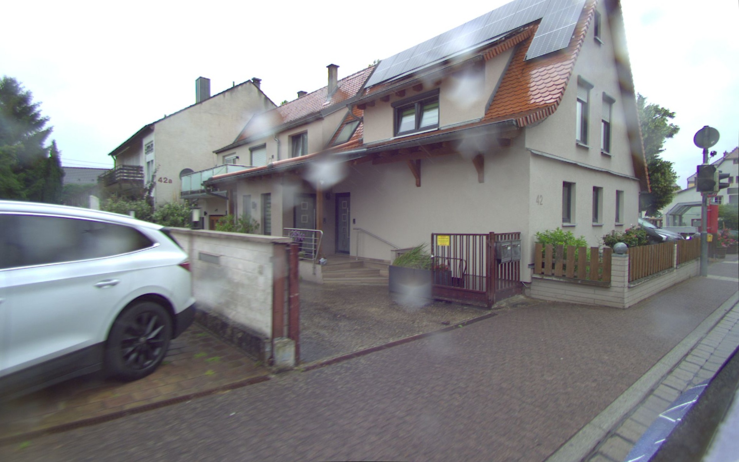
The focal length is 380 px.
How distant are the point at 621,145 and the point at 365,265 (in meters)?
8.63

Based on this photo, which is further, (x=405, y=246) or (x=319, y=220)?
(x=319, y=220)

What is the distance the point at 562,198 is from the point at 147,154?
23901 millimetres

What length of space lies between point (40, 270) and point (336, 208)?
391 inches

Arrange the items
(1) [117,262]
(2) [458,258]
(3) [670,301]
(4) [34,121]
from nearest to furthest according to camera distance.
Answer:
(1) [117,262] → (3) [670,301] → (2) [458,258] → (4) [34,121]

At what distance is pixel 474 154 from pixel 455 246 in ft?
6.55

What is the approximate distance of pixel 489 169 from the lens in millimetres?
8306

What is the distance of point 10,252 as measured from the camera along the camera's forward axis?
8.89ft

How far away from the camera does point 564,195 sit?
8.77 metres

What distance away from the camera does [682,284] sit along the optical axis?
8957mm

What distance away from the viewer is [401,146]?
9126 mm

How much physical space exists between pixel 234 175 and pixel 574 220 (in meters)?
10.5

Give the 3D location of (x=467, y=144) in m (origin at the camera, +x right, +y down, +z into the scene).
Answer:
(2.20, -1.69, 8.17)

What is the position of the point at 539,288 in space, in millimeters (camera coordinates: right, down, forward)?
(3483, 1199, 7620)

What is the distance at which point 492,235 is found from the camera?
6.94 meters

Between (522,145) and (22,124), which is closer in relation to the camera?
(522,145)

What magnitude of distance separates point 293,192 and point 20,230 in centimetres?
883

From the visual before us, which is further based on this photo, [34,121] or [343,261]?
[34,121]

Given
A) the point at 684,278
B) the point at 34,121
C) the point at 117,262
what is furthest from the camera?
the point at 34,121

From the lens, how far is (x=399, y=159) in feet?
31.9

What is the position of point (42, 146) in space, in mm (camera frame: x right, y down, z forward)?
(-32251, -7684, 38222)

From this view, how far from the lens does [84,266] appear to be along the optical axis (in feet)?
10.7

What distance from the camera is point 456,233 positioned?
29.5 feet
